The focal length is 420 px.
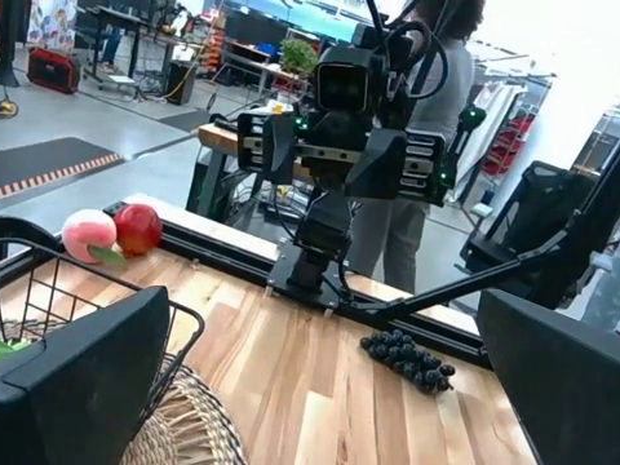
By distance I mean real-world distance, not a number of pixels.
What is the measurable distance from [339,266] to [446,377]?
0.240 m

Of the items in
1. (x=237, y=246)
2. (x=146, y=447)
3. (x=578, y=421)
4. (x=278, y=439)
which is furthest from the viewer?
(x=237, y=246)

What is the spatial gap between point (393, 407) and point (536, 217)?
2281 mm

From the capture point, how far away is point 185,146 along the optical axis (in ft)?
14.058

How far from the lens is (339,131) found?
0.387 m

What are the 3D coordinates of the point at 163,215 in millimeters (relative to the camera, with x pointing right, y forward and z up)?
(-290, 815, 34)

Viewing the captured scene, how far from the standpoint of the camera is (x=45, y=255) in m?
0.583

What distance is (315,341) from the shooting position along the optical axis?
2.094 feet

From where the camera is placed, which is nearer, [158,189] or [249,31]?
[158,189]

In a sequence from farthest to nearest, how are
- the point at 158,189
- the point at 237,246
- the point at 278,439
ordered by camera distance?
the point at 158,189, the point at 237,246, the point at 278,439

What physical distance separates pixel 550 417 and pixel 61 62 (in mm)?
5470

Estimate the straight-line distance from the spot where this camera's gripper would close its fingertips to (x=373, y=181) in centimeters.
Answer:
26.3

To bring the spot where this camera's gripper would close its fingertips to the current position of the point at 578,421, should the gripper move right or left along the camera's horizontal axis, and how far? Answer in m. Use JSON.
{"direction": "right", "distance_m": 0.042}

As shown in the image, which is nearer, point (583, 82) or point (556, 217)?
point (556, 217)

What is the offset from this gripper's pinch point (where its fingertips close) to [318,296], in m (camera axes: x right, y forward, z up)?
(0.008, 0.604, -0.089)

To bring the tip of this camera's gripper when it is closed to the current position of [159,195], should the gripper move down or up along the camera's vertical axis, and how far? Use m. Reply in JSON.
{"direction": "up", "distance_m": 0.289}

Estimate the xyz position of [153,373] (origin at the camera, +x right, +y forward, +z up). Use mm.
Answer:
(-36, 94, -33)

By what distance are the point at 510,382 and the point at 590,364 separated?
0.024m

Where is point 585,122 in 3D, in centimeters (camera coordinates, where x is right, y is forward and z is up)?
(293.4, 453.1, 117.7)

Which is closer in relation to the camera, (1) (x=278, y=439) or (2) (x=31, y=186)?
(1) (x=278, y=439)

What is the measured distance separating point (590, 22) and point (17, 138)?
5466 millimetres

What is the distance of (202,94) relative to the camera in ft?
18.334

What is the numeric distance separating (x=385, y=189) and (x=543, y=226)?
245.5cm

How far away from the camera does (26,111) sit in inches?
145.97

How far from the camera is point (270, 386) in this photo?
1.716 ft

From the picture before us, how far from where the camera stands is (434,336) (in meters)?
0.734

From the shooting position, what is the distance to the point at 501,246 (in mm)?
2601
